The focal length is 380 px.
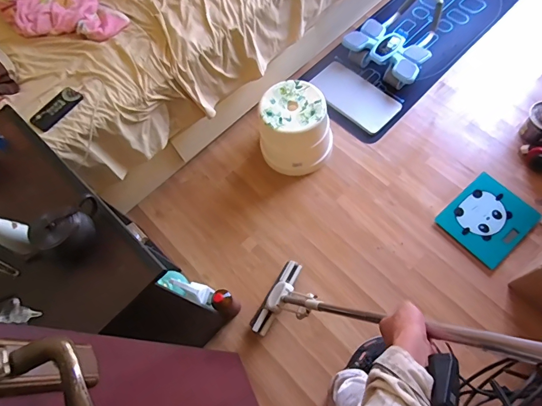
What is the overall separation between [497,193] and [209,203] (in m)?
1.036

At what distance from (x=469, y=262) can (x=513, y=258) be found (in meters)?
0.149

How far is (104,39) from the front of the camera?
1265 millimetres

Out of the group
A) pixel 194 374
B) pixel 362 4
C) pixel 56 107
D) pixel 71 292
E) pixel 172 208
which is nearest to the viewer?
pixel 71 292

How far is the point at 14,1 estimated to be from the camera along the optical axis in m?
1.312

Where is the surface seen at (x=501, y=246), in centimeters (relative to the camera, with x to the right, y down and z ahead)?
(78.2, 14.8, 121.9)

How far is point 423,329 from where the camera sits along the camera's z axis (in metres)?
0.517

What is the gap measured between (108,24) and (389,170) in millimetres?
1096

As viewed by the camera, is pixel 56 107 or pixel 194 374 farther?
pixel 56 107

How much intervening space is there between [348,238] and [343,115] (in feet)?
1.685

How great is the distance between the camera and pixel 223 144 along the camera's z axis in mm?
1538

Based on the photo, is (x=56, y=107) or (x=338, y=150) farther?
(x=338, y=150)

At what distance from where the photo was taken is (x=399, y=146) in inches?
56.34

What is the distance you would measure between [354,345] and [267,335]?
27.7 cm

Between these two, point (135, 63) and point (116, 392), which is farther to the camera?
point (135, 63)

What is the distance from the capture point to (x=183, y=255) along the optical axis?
133.4 centimetres

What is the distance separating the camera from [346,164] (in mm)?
1427

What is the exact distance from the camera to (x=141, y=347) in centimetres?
60.3

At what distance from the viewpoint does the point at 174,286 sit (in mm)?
1103

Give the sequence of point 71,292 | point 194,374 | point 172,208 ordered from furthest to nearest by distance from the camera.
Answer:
point 172,208 > point 194,374 > point 71,292

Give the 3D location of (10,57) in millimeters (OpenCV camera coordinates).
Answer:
(-839, -472, 1284)

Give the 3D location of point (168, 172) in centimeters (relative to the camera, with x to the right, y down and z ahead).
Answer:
(-38.0, -11.4, 143.8)

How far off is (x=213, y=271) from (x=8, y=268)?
668 millimetres
